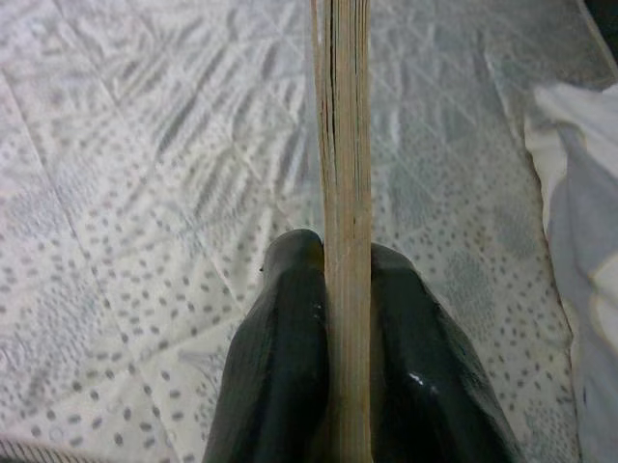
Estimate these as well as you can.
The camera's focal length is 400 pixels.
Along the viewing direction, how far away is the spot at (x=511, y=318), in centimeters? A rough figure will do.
45
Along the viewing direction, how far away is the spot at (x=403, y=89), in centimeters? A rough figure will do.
64
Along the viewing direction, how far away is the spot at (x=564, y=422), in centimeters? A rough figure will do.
39
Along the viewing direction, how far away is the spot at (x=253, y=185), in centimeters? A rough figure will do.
45
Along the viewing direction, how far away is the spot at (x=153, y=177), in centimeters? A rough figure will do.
42
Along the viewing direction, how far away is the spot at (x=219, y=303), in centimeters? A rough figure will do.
37
